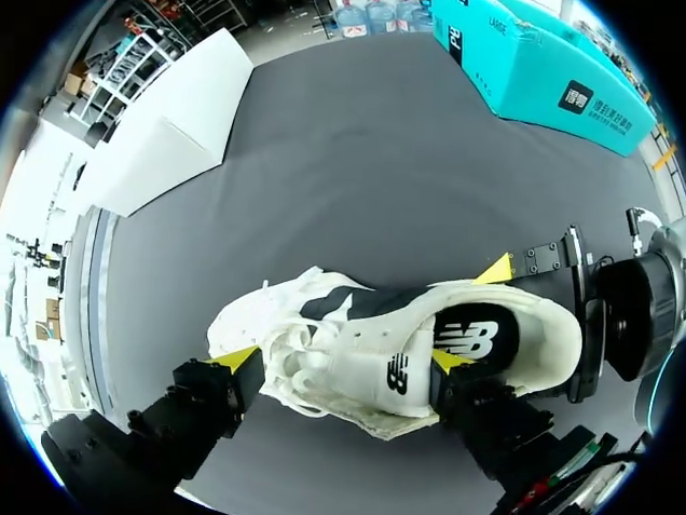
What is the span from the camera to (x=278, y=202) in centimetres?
24.9

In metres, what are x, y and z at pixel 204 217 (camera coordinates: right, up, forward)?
(-0.196, 0.058, 0.277)

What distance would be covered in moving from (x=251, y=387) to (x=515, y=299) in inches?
5.74

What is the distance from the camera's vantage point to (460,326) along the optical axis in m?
0.150

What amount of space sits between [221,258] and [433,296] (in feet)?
0.800

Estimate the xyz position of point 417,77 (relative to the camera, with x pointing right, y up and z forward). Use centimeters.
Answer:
(11.2, 26.9, 24.7)

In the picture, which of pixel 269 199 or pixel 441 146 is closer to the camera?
pixel 441 146

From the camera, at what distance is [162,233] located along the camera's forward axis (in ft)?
0.995

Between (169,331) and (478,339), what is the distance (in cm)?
38.8

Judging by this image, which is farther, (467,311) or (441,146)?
(441,146)

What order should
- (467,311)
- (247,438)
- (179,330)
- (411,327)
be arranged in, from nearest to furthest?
(411,327) → (467,311) → (247,438) → (179,330)

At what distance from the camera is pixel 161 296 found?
10.90 inches

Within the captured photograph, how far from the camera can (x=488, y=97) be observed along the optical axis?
20.3 centimetres

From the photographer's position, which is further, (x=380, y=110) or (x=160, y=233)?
(x=160, y=233)

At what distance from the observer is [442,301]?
0.108 metres

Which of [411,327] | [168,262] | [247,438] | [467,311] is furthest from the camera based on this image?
[168,262]

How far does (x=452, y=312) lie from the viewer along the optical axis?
155mm

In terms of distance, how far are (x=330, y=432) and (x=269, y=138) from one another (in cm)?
37.0

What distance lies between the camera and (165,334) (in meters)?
0.262

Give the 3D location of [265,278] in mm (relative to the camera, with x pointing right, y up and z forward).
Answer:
(-82, -22, 233)

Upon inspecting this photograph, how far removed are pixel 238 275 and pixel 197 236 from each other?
103mm

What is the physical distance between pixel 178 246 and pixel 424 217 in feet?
1.109

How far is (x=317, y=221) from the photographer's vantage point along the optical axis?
232 millimetres
